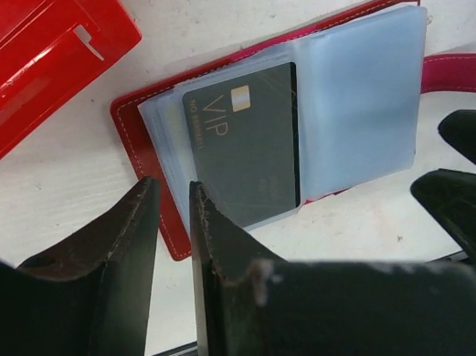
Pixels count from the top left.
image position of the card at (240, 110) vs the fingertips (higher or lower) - Higher.
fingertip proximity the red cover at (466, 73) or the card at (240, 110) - The card.
